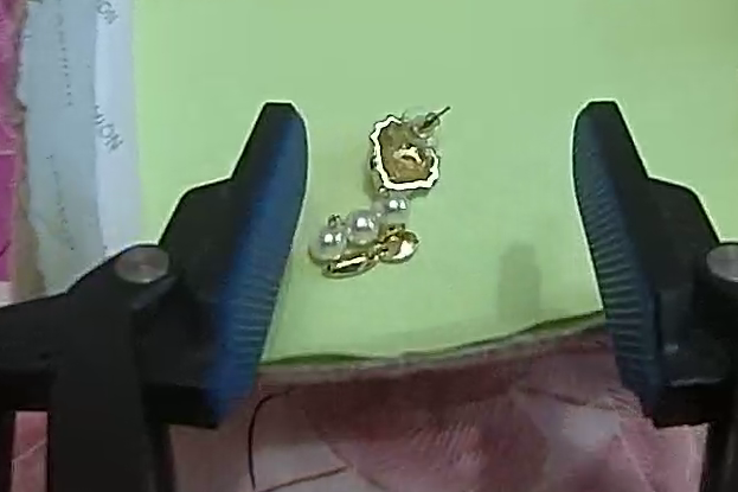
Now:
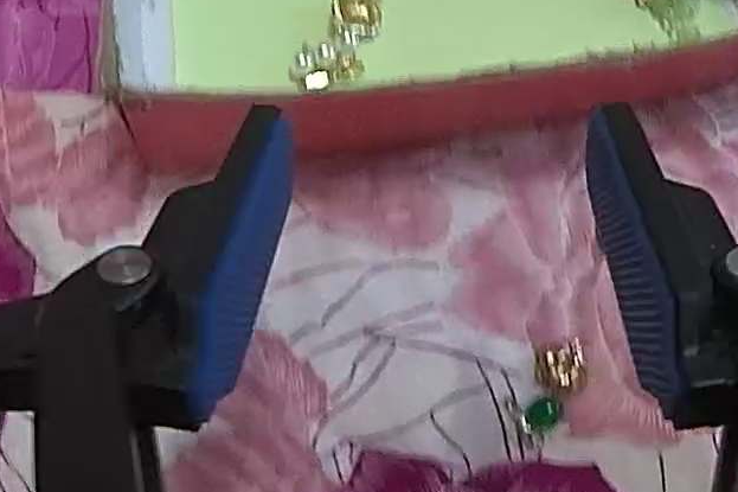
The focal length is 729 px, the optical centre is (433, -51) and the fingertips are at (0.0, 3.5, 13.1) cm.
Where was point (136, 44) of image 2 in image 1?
[90, 200]
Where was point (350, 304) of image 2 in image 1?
out of view
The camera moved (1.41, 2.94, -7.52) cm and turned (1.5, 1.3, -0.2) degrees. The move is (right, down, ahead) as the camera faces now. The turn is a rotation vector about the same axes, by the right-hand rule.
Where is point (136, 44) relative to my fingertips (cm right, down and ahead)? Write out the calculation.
Same point in image 1: (90, 200)
Lens distortion: too large to triangulate
Depth by eye ≈ 19.5 cm
Right of the camera ≈ -8.5 cm
Down from the camera ≈ 2.7 cm
Offset = (right, down, depth) - fingertips = (-8.5, 2.7, 19.5) - (0.0, 3.5, 13.1) = (-8.5, -0.8, 6.4) cm
Between the fingers? no
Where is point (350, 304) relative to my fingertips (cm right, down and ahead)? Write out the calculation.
Same point in image 1: out of view, so can't triangulate
Depth by eye ≈ 17.0 cm
Right of the camera ≈ -2.1 cm
Down from the camera ≈ 9.1 cm
Offset = (right, down, depth) - fingertips = (-2.1, 9.1, 17.0) - (0.0, 3.5, 13.1) = (-2.1, 5.6, 3.9) cm
Between the fingers? no
